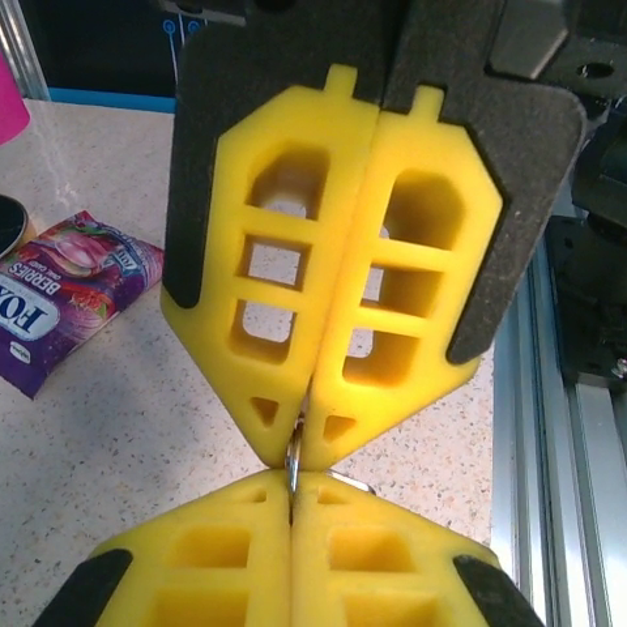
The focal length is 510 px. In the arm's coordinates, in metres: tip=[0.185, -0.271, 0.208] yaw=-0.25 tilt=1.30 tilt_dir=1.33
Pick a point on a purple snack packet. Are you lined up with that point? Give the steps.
Purple snack packet: pixel (21, 314)
Where the gripper would land if lowered straight down: (291, 499)
Offset right in the picture ≈ -0.206 m
Offset up in the picture ≈ 0.229 m
Picture right, in the arm's axes = (cos(yaw), sin(yaw)) = (cos(-0.25), sin(-0.25)) = (0.969, -0.247)
Picture up, in the arm's axes = (-sin(yaw), cos(yaw)) = (0.247, 0.969)
Move = offset right · picture right + offset up · picture up = -0.206 · (0.969, -0.247) + 0.229 · (0.247, 0.969) = (-0.143, 0.273) m
Target = tip + move = (0.185, -0.271) + (-0.143, 0.273) = (0.042, 0.002) m
Distance to move = √((-0.143)² + 0.273²) = 0.308 m
Lined up (within 0.02 m)? 0.308 ≥ 0.02, so no
